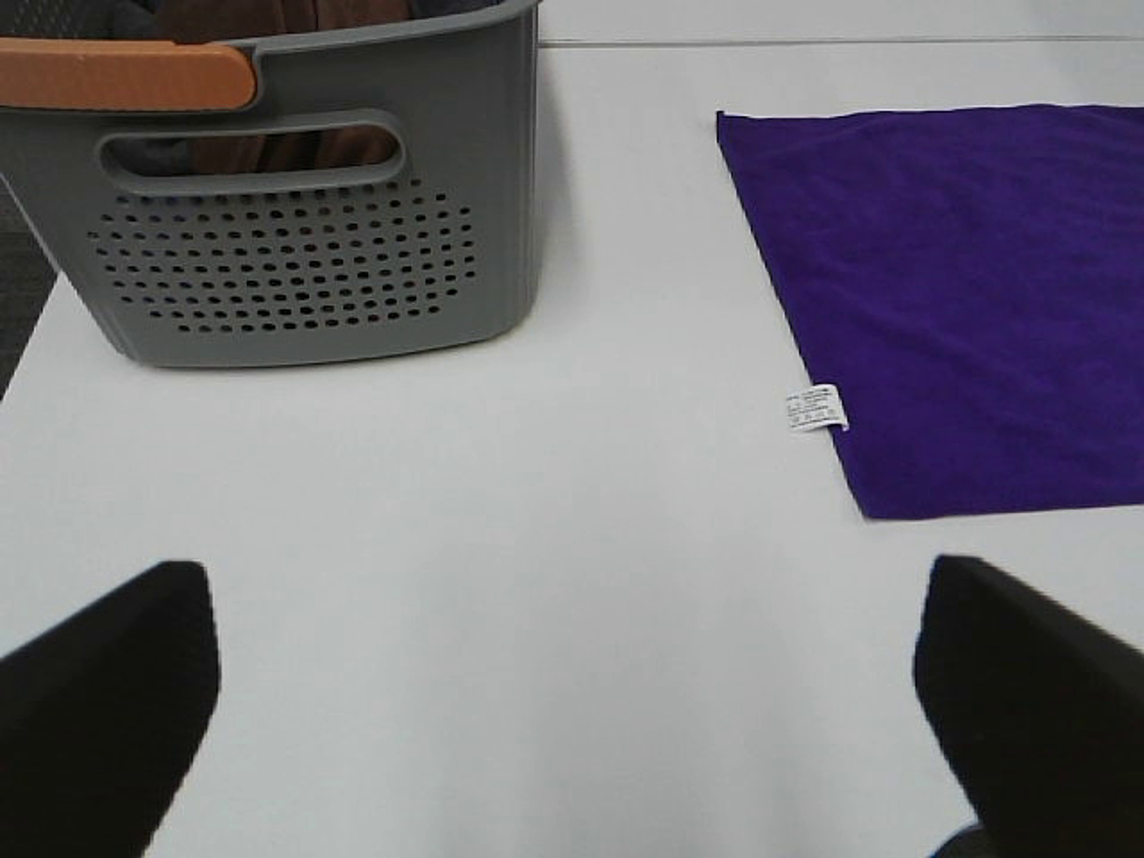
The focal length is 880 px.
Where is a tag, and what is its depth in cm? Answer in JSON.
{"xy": [817, 408], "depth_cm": 45.5}
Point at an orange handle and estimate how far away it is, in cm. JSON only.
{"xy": [126, 75], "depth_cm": 31.4}
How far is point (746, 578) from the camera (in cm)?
39.6
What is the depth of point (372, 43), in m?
0.323
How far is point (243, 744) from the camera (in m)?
0.347
